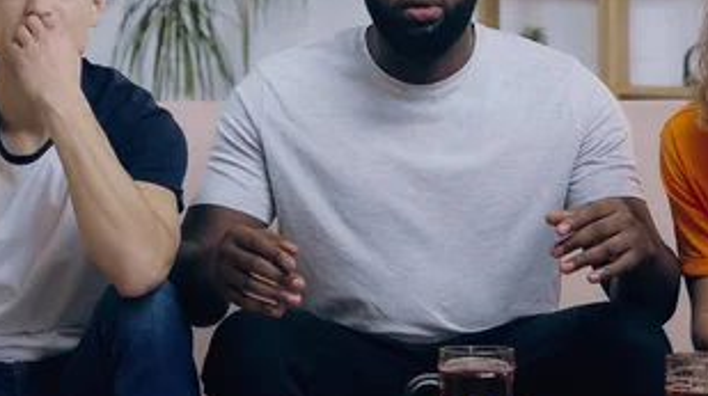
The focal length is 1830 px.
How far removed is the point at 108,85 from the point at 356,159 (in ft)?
1.18

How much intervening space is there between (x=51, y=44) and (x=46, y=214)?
225mm

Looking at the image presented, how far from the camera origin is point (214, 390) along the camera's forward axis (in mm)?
2340

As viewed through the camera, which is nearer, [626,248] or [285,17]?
[626,248]

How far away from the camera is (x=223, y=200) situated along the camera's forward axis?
2.57m

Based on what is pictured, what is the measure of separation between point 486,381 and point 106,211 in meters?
0.55

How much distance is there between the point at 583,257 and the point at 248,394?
1.49ft

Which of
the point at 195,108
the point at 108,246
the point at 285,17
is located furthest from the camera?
the point at 285,17

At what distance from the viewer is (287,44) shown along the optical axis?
15.6ft

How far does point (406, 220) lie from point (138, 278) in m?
0.46

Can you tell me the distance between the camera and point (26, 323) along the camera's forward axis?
2.43 meters

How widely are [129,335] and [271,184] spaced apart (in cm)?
49

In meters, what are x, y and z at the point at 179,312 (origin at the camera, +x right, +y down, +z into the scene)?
(-0.21, 0.14, 2.26)

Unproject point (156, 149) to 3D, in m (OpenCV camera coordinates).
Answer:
(-0.26, -0.06, 2.45)

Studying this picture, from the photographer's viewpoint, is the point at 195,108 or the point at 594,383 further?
the point at 195,108

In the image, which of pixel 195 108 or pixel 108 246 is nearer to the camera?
pixel 108 246

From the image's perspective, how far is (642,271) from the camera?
239 cm

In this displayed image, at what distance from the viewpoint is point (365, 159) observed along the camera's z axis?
258 centimetres

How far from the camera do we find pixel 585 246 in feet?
7.63

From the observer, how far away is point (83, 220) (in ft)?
7.54

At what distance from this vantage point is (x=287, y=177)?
8.54 feet

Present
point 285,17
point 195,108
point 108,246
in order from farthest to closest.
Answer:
point 285,17 → point 195,108 → point 108,246

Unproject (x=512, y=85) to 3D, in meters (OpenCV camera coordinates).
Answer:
(0.23, -0.16, 2.62)
